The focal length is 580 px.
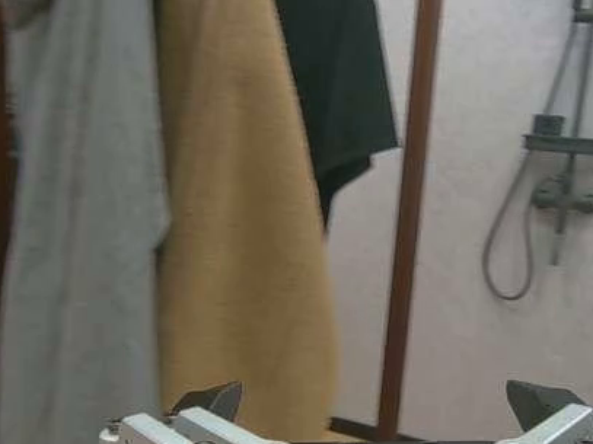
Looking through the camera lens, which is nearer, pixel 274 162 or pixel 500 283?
pixel 274 162

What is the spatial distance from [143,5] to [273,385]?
11.70 inches

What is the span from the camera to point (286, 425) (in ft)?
1.51

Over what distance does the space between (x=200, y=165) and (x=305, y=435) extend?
235 millimetres

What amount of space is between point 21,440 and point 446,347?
159.4 centimetres

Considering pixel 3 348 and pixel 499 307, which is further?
pixel 499 307

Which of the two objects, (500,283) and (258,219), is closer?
(258,219)

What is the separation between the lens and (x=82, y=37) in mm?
403

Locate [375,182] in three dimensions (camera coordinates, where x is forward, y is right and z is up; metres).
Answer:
(1.959, 0.271, 0.132)

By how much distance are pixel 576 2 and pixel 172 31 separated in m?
1.49

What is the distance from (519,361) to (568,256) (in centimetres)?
37.6

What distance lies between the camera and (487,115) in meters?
1.79

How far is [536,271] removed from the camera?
5.731ft

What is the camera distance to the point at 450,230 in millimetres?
1864

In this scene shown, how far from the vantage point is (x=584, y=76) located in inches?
63.49

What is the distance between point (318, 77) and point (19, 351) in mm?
386

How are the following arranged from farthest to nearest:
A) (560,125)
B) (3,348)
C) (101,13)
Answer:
1. (560,125)
2. (3,348)
3. (101,13)

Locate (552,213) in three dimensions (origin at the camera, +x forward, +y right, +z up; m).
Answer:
(1.711, 0.789, 0.028)

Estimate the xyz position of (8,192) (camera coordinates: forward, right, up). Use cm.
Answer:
(57.5, -27.4, 2.7)

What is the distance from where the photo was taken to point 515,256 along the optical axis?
5.821 feet

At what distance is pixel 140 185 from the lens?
411mm

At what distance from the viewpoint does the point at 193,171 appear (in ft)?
1.46

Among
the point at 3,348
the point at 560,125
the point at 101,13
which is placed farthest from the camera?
the point at 560,125
